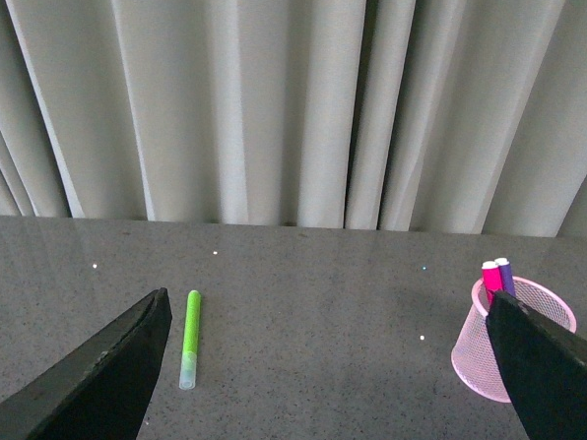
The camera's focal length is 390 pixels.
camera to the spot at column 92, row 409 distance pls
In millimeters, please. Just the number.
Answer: 67
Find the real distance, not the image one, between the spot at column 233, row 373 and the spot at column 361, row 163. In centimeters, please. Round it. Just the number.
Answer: 36
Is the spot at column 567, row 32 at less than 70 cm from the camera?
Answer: Yes
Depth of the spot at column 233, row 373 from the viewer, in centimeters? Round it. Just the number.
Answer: 41
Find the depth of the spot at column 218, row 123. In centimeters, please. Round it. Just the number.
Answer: 60
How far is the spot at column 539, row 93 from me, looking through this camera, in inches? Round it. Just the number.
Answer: 23
